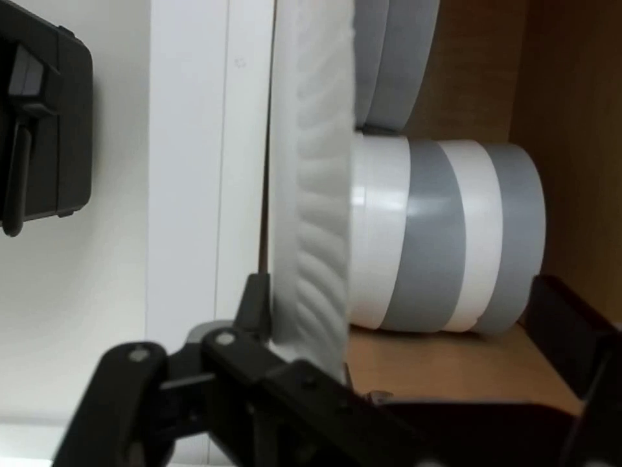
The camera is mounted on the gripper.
Query: Estimate, in the real 3D scene, the distance from the surface at <448, 296> to the cabinet seen at <597, 130>.
Result: About 181 millimeters.
Query: For the surface at <77, 265> and the cabinet seen at <597, 130>, whose distance to the camera is larger?
Result: The surface at <77, 265>.
Query: Camera-to-surface at <448, 296> range?
Result: About 369 millimeters.
Query: Is the distance from the camera to the surface at <598, 26> greater than the distance to the surface at <37, 413>?
Result: No.
Query: Please estimate how far the surface at <69, 449> lies from the surface at <77, 265>.
Result: About 537 millimeters.
Query: Compute the depth of the surface at <69, 449> in camera coordinates.
Result: About 80 millimeters.
Query: Depth of the surface at <595, 270> from the viewer?
Result: About 370 millimeters.
Query: How far apart are the surface at <598, 26> and the surface at <595, 270> in real space, point to point?
Result: About 199 millimeters.
